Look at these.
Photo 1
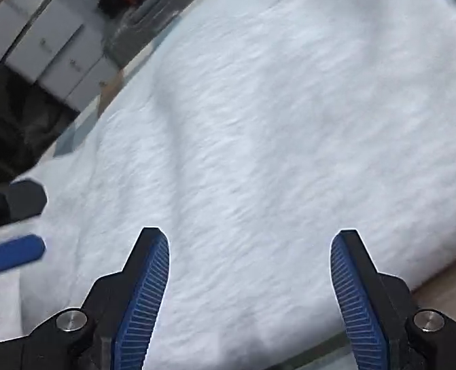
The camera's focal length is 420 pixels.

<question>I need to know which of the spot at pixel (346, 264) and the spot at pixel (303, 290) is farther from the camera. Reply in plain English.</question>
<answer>Ranking the spot at pixel (346, 264) and the spot at pixel (303, 290) by depth, the farther comes out as the spot at pixel (303, 290).</answer>
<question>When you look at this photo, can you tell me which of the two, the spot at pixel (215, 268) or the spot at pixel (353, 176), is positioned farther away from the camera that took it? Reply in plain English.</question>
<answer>Looking at the spot at pixel (215, 268) and the spot at pixel (353, 176), the one further back is the spot at pixel (215, 268).</answer>
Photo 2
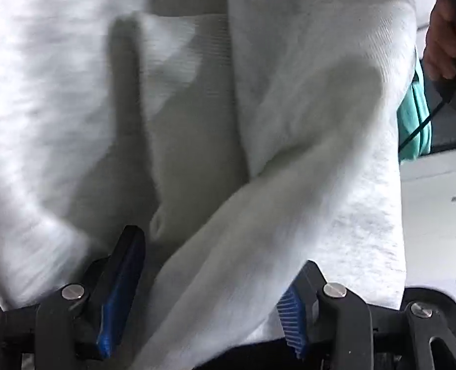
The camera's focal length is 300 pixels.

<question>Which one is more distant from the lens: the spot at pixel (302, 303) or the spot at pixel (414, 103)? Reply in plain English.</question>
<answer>Looking at the spot at pixel (302, 303) and the spot at pixel (414, 103), the one further back is the spot at pixel (414, 103).</answer>
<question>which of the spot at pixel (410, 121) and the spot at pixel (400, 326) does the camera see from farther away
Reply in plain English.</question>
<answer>Comparing the spot at pixel (400, 326) and the spot at pixel (410, 121), the more distant object is the spot at pixel (410, 121).</answer>
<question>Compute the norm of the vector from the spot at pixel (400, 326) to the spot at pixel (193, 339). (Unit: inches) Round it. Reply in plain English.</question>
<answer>A straight line from the spot at pixel (400, 326) to the spot at pixel (193, 339) would be 2 inches long.</answer>
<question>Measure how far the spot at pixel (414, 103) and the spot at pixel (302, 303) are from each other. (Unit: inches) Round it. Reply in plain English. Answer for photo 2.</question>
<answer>As the crow flies, the spot at pixel (414, 103) to the spot at pixel (302, 303) is 22 inches.</answer>
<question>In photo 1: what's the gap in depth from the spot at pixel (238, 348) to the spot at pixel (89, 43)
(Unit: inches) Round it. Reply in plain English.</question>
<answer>Measured from the camera, the spot at pixel (89, 43) sits behind the spot at pixel (238, 348) by 51 inches.</answer>
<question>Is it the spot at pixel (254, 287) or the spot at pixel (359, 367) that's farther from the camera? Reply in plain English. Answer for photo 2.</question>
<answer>Comparing the spot at pixel (359, 367) and the spot at pixel (254, 287), the more distant object is the spot at pixel (254, 287).</answer>
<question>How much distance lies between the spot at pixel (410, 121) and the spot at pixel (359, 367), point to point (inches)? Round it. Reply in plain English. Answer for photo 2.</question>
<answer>The segment joining the spot at pixel (410, 121) and the spot at pixel (359, 367) has a length of 22 inches.</answer>
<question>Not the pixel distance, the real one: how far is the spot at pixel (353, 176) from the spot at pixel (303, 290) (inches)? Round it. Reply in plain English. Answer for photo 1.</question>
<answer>The estimated distance from the spot at pixel (303, 290) to the spot at pixel (353, 176) is 2 inches.</answer>
